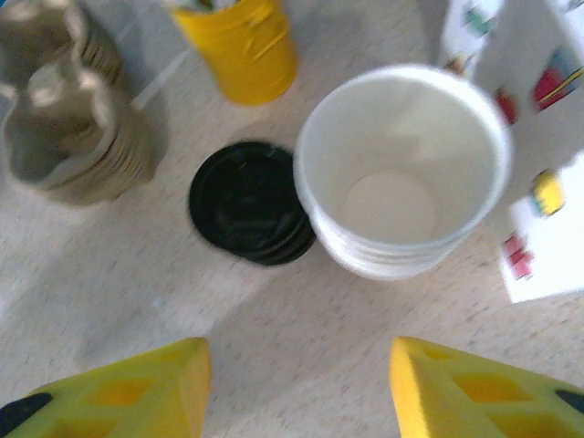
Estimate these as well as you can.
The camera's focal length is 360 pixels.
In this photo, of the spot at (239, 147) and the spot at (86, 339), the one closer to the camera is the spot at (239, 147).
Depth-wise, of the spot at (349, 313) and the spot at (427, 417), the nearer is the spot at (427, 417).
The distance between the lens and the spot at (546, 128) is 18.3 cm.
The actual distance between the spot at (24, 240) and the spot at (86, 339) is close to 14.3 cm.
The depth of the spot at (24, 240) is 38.5 cm.
